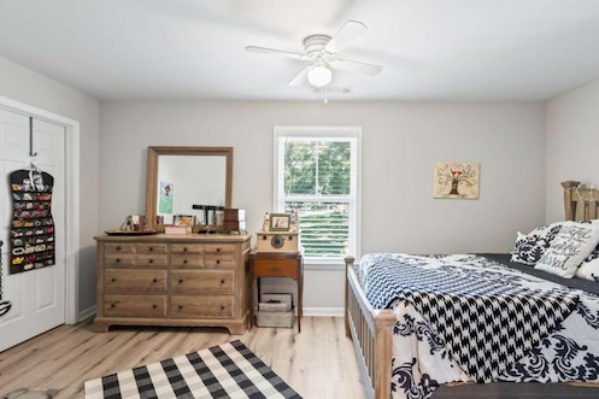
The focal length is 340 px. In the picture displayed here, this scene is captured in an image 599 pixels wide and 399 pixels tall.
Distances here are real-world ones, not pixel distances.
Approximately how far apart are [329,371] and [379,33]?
7.90 feet

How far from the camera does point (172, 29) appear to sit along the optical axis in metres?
2.23

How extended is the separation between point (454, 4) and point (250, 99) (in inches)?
90.5

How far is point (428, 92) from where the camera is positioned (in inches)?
131

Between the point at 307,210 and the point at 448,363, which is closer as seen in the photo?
the point at 448,363

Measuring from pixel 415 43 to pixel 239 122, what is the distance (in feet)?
6.80

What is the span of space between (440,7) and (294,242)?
2315mm

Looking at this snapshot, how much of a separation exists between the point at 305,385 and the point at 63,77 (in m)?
3.36

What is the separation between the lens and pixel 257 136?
3769 mm

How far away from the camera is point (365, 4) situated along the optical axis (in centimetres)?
189

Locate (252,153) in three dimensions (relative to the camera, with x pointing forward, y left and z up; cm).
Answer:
(377, 51, 51)

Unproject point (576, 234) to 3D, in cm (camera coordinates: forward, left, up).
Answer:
(228, -195, -25)

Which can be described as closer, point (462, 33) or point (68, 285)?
point (462, 33)

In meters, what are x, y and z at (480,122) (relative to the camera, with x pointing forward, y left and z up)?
(3.60, -1.97, 0.84)

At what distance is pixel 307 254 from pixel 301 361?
4.38 feet

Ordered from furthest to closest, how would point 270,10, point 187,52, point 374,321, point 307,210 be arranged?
1. point 307,210
2. point 187,52
3. point 270,10
4. point 374,321

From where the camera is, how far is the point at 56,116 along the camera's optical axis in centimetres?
328

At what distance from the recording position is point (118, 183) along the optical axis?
3.86m

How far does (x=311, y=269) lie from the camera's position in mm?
3735

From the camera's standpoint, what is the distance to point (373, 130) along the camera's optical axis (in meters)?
3.69

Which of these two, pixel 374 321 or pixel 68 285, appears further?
pixel 68 285

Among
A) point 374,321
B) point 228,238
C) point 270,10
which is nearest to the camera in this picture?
point 374,321

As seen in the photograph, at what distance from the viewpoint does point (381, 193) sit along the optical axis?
3.68 meters
